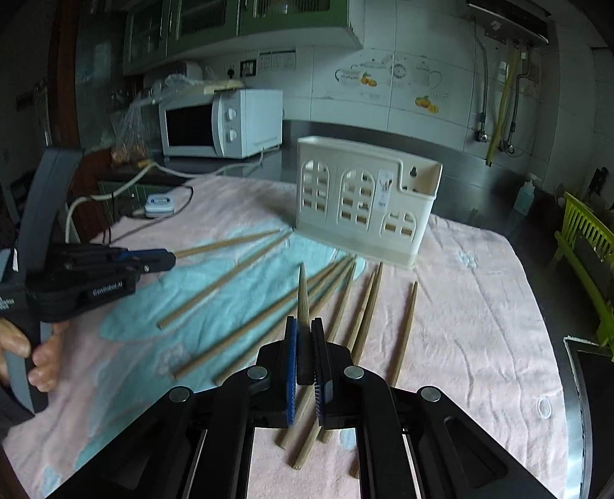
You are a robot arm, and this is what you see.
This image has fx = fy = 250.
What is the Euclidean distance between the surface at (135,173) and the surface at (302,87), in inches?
The distance is about 30.2 inches.

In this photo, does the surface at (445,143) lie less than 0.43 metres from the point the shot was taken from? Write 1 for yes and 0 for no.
0

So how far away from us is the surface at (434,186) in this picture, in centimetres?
29.1 centimetres, roughly.

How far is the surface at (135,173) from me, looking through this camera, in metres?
Close to 0.775 metres.

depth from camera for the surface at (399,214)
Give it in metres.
I'd estimate 0.298 metres.

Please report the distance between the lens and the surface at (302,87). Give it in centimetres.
The surface at (302,87) sits about 91.6 centimetres away.

